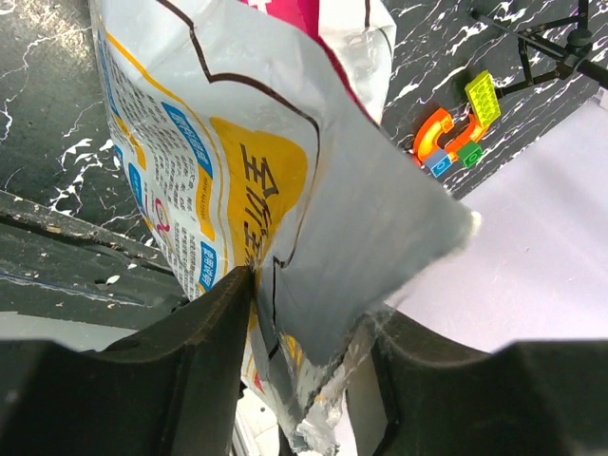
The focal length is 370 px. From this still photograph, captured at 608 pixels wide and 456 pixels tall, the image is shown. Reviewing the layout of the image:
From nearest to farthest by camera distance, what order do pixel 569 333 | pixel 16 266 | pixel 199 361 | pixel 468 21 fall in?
pixel 199 361 → pixel 16 266 → pixel 468 21 → pixel 569 333

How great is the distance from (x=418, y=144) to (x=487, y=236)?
32.7 cm

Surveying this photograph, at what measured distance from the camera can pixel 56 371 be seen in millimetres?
34

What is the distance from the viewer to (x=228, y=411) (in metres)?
0.100

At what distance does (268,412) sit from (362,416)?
48.3 cm

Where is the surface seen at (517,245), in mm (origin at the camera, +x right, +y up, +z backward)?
(429, -28, -719)

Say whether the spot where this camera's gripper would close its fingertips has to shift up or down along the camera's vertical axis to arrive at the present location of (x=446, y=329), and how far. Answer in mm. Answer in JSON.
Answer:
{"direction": "down", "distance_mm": 175}

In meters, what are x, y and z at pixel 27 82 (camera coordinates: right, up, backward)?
(-0.196, 0.108, -0.266)

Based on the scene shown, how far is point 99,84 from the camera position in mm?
290

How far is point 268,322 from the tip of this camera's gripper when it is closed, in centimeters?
2.4

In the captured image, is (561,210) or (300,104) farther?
(561,210)

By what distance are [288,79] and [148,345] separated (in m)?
0.067

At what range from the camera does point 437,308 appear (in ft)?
2.460

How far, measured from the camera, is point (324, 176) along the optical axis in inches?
3.37

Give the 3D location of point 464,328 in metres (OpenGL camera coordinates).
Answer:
(0.324, -0.188, -0.718)

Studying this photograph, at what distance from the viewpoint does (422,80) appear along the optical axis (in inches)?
17.95

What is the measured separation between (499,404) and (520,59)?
2.037 ft

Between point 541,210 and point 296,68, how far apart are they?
2.597 feet

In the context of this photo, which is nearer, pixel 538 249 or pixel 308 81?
pixel 308 81

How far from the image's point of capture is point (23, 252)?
37.5 cm

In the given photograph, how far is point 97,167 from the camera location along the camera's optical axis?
13.42 inches

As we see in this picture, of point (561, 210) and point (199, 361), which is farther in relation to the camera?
point (561, 210)

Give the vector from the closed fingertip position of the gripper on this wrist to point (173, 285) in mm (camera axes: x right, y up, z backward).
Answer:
(-175, -59, -381)

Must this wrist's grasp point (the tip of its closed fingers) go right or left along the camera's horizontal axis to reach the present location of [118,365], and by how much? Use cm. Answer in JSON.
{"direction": "left", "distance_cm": 1.9}

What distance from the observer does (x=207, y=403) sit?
0.250 ft

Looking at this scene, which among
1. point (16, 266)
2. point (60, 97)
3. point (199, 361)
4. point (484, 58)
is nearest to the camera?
point (199, 361)

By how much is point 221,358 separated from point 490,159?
0.739 m
